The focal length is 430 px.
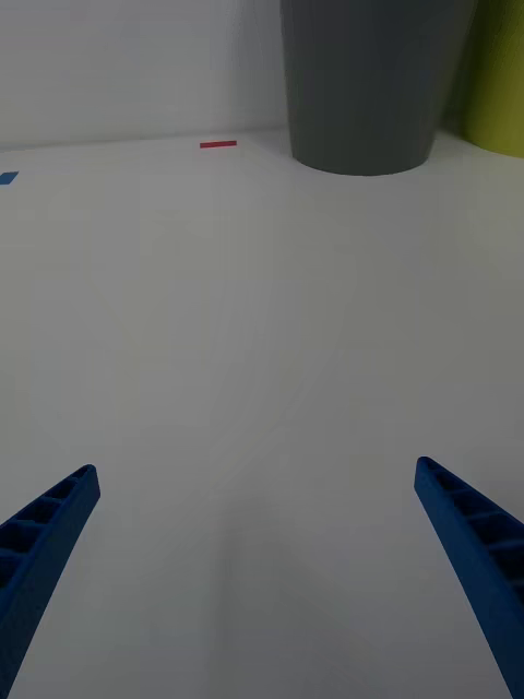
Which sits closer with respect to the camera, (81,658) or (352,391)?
(81,658)

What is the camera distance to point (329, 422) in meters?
0.214

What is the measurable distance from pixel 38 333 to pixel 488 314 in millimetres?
287

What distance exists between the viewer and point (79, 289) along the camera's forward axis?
30.7cm

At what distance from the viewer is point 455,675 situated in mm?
139

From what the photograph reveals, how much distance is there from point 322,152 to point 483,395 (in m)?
0.321

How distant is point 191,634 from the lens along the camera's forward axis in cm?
15.0

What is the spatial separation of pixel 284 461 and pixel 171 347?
0.338 feet

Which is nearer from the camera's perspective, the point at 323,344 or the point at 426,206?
the point at 323,344

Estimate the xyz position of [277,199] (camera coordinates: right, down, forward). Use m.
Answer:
(0.016, -0.144, 0.406)

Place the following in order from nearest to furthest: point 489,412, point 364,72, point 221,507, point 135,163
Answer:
point 221,507
point 489,412
point 364,72
point 135,163

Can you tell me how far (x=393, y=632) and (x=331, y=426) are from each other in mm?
90

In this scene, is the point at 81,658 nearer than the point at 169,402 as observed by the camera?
Yes

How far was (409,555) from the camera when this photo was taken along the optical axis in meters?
0.167

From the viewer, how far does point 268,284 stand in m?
0.304

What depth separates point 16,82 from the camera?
49.8 cm

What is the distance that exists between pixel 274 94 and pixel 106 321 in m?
0.412

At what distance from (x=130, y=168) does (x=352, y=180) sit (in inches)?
9.66

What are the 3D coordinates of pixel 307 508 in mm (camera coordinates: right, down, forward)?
(20, 67, 182)

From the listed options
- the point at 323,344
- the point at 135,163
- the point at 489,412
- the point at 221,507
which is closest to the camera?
the point at 221,507

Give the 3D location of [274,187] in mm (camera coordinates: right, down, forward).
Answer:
(14, -164, 428)

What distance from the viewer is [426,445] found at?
0.665 feet

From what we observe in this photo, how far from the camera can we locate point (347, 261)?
32.2cm
